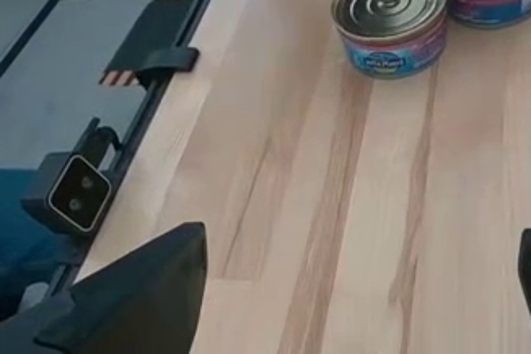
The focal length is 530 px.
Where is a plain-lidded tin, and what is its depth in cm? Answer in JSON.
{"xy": [388, 5], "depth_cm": 38.3}
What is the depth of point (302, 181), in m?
0.360
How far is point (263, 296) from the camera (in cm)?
31.7
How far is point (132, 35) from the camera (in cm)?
200.8
